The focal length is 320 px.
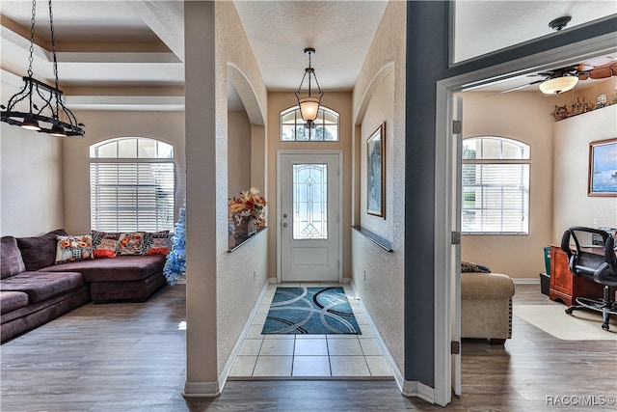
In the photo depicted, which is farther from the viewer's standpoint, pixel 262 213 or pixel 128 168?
pixel 128 168

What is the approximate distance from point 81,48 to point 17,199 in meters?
2.34

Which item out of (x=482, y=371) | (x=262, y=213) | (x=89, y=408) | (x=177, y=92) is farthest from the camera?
(x=177, y=92)

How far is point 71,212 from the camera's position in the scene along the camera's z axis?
5.30 m

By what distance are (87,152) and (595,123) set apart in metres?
7.89

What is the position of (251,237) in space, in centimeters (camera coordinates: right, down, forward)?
(-66, 37, 364)

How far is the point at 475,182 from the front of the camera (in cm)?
538

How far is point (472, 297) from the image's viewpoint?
9.88ft

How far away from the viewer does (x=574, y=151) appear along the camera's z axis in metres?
4.88

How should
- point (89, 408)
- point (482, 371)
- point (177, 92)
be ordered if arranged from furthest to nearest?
1. point (177, 92)
2. point (482, 371)
3. point (89, 408)

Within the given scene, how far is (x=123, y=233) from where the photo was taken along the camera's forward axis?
5.16m

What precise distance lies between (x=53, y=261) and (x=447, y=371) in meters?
5.17

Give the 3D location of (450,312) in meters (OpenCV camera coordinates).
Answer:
(0.99, 0.74, 2.21)

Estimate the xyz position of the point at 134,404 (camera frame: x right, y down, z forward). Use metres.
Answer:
(-1.21, 1.38, 2.20)

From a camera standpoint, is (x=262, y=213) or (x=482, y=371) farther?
(x=262, y=213)

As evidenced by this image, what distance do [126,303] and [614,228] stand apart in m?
6.71

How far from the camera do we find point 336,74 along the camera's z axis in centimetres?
447

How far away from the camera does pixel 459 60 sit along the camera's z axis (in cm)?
208

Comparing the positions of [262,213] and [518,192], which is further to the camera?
[518,192]

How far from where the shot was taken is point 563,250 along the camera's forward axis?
3.85 m

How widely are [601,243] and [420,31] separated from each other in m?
4.19

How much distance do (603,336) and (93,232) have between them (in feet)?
22.1

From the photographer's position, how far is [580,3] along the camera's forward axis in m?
1.68
